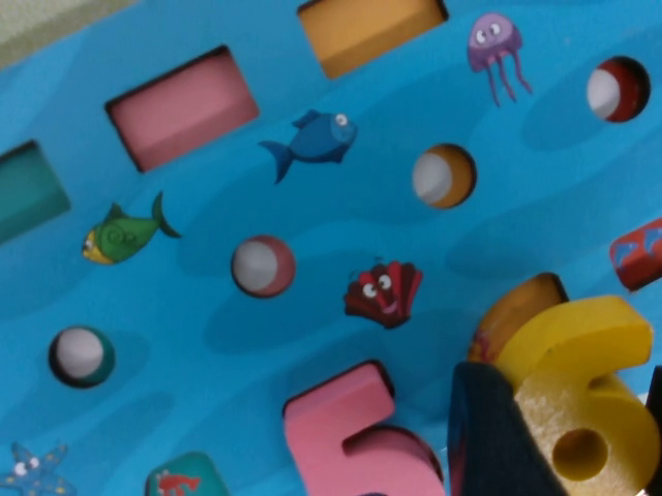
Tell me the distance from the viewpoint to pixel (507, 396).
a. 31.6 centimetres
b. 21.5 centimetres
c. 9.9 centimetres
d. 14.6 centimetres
c. 9.9 centimetres
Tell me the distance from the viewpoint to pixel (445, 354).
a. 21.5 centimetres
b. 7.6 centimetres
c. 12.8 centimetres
c. 12.8 centimetres
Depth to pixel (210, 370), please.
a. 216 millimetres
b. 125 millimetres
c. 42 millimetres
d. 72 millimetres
b. 125 millimetres
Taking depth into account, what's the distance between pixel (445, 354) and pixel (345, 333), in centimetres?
2.1 centimetres
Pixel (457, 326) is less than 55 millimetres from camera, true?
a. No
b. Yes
a. No
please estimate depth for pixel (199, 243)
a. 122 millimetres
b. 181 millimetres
a. 122 millimetres
